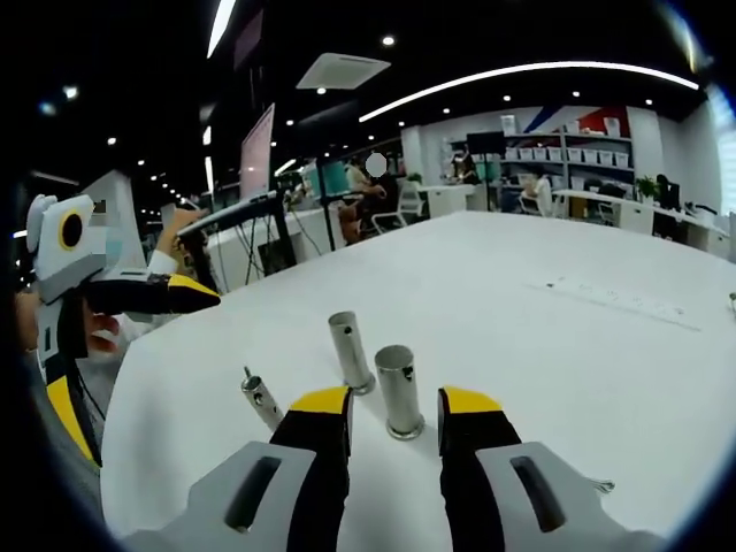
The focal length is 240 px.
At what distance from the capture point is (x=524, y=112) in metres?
3.637

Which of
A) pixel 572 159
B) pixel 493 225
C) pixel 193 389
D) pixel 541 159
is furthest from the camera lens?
pixel 541 159

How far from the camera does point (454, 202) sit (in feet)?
10.716

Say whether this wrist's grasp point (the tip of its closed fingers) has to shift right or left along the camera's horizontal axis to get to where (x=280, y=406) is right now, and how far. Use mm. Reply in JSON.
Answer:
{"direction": "left", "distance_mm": 87}

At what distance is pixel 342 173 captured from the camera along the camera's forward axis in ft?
5.470

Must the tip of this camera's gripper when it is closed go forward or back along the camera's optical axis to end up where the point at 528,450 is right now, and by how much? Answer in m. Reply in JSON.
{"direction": "back", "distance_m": 0.079}

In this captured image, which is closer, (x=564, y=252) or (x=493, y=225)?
(x=564, y=252)

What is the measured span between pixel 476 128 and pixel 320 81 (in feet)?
12.661

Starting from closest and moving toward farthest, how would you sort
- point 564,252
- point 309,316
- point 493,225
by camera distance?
point 309,316
point 564,252
point 493,225

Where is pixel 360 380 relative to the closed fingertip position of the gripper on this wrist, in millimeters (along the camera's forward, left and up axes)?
(46, 21, -12)

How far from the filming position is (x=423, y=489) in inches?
3.76

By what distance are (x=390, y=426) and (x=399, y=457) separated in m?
0.023

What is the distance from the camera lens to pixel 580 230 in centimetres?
52.9

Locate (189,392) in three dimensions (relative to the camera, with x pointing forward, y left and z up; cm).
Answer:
(17.2, 20.1, -11.5)

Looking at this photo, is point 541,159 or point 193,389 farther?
point 541,159

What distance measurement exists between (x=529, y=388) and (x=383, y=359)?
12.0 cm

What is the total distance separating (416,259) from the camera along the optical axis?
454 mm

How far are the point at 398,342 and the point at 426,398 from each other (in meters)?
0.076

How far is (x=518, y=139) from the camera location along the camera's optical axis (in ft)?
12.969

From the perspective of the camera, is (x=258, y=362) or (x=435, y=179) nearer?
(x=258, y=362)

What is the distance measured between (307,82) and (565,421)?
3.554m

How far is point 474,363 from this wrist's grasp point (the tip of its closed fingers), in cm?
9.2

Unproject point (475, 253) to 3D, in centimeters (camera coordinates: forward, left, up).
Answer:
(44.2, -17.6, 5.4)

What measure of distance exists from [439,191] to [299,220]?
2192 millimetres

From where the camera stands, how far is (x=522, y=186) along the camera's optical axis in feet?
12.987

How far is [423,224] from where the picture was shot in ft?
2.520

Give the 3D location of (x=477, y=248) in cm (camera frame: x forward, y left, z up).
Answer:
(46.7, -19.2, 6.6)
